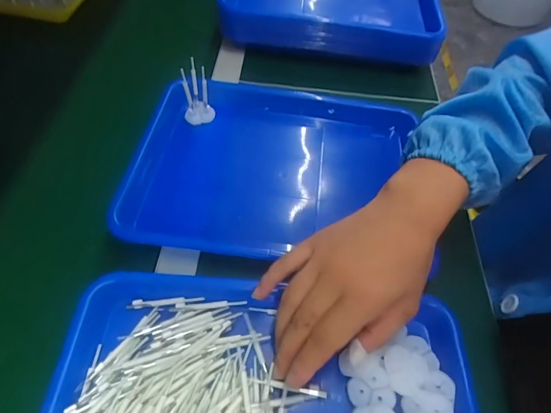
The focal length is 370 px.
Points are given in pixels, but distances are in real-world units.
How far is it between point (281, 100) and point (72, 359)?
36.7cm

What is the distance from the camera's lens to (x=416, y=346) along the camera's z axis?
329 mm

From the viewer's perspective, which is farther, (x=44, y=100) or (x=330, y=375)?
(x=44, y=100)

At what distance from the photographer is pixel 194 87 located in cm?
45.6

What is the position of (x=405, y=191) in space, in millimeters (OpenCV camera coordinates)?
(110, -13, 310)

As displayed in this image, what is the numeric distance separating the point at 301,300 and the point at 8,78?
0.652 m

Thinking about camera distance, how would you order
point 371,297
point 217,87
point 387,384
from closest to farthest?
point 371,297
point 387,384
point 217,87

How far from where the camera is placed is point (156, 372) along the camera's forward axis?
286 mm

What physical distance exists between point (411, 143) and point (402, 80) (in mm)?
284

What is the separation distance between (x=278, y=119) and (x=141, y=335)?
0.312 m

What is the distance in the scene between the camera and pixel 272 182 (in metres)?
0.442

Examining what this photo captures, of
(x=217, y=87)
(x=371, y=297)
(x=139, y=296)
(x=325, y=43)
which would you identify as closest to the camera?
(x=371, y=297)

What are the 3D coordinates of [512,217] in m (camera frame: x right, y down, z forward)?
(0.254, 0.012, 0.392)

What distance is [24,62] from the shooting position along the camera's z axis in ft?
2.038

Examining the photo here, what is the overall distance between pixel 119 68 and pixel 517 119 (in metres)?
0.630

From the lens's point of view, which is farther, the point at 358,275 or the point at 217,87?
the point at 217,87

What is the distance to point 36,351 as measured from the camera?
2.349 feet

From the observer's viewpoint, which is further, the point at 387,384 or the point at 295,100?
the point at 295,100

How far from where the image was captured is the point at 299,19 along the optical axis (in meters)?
0.504

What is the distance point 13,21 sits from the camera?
0.583 metres

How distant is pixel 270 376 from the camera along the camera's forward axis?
0.304m

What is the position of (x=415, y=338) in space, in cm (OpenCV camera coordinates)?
(12.7, 12.0, 33.4)

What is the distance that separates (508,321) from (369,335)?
0.453 ft
